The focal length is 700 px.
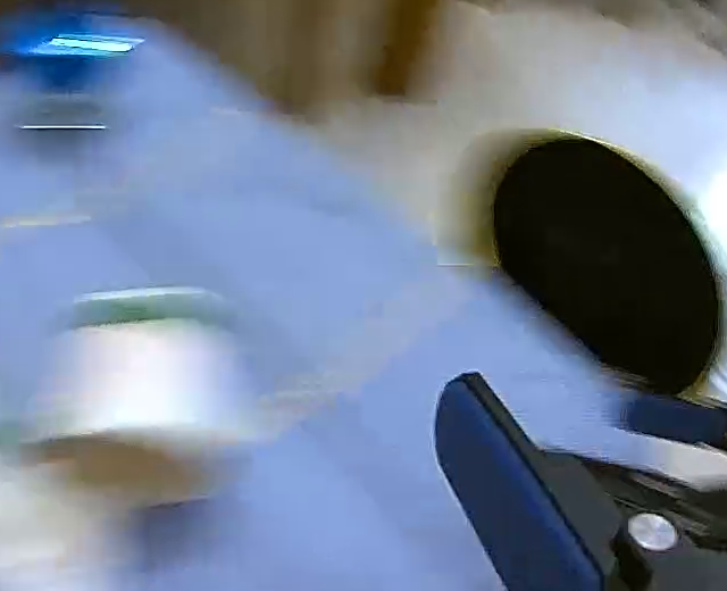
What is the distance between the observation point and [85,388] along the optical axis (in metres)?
0.232

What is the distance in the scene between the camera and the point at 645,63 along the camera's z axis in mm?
1502

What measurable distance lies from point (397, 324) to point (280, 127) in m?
0.149

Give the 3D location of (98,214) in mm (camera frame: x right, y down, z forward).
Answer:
(-141, -42, 350)

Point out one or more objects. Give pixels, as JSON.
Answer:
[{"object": "green band", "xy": [143, 307]}]

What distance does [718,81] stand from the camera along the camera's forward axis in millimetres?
1561

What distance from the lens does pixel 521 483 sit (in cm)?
9.5

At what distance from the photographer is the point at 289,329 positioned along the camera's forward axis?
340 mm

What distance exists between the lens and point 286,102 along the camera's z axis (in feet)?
3.480

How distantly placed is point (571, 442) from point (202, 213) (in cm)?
23.1

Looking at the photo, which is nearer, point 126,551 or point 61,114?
point 126,551

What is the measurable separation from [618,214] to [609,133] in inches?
31.88

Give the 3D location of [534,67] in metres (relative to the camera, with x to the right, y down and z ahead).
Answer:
(0.372, -0.444, 1.358)

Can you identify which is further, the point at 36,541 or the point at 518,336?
the point at 518,336

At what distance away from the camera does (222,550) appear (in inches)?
10.59

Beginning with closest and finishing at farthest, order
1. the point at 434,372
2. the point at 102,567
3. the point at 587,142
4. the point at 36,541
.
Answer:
the point at 36,541
the point at 102,567
the point at 434,372
the point at 587,142

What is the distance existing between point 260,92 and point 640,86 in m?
0.871

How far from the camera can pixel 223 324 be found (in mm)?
333
